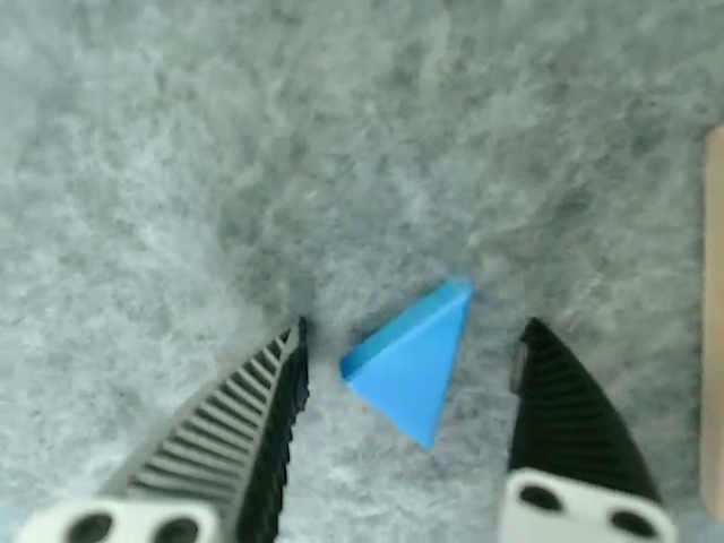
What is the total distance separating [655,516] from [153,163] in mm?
99

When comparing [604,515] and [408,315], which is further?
[408,315]

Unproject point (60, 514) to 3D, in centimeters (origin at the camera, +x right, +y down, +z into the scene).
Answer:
(-4.1, 3.3, 6.9)

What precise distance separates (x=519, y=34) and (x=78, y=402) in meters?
0.12

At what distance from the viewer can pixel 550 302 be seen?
0.12 meters

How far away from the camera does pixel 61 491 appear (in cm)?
13.7

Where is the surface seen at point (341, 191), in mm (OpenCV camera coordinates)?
(-4, -16, 100)

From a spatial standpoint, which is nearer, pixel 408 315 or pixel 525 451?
pixel 525 451

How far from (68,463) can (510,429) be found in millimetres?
115

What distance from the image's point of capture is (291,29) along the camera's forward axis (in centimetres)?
8.6

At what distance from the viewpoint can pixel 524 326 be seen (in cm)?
11.9

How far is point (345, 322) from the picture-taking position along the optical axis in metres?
0.12

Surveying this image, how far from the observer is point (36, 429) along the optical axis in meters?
0.12

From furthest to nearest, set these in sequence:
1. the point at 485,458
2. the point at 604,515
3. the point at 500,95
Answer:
the point at 485,458 → the point at 500,95 → the point at 604,515

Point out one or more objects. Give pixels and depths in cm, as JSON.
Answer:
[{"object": "loose triangle", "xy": [412, 363], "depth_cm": 11.3}]

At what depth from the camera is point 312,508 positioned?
147 millimetres

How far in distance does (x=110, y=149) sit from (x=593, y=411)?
0.10 metres

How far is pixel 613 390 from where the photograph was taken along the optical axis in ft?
0.43
